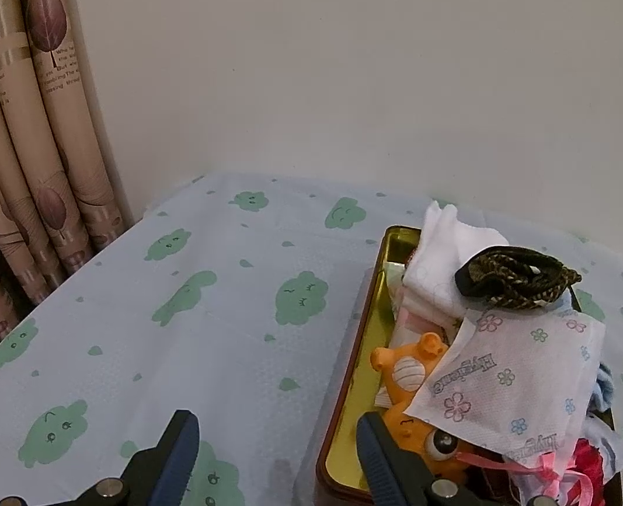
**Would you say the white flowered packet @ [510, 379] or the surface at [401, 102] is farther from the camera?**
The surface at [401, 102].

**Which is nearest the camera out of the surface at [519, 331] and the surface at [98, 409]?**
The surface at [519, 331].

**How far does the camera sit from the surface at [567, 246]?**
~37 centimetres.

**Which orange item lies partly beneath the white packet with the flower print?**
Toy

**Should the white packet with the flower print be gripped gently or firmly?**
Gently

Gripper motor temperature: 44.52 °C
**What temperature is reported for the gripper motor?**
44.52 °C

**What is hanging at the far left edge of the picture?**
A beige patterned curtain

